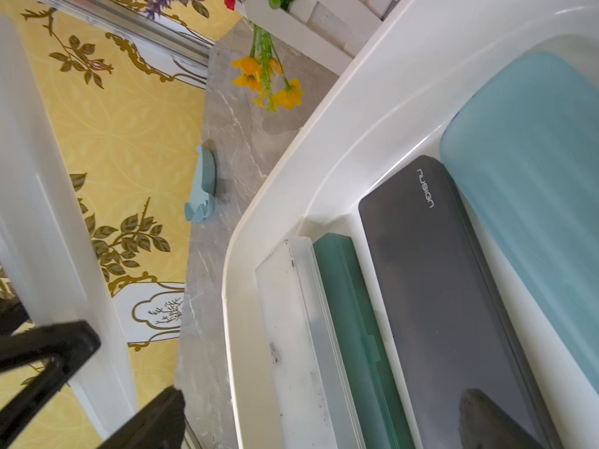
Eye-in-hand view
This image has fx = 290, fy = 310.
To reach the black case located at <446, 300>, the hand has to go right.
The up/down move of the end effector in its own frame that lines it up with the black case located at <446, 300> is 0.025 m down.
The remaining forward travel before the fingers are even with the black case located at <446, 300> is 0.083 m.
